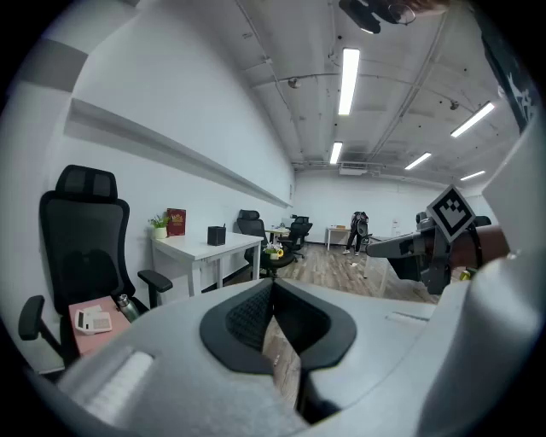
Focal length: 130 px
### Is it the case that the point at (x=343, y=138) is closer to the camera than the point at (x=313, y=266)? Reply YES or NO.
NO.

### Give me the depth of the point at (x=264, y=177). I need it in m. Tell me briefly.
Measured from the camera, the point at (x=264, y=177) is 2.36m away.

### Where in the image can you see a white desk? (Use "n/a" if it's out of view.)
(x=204, y=250)

### Where in the image do you see a small black box, and how far from the camera (in m)? (Use "n/a" if it's out of view.)
(x=217, y=235), 0.78m

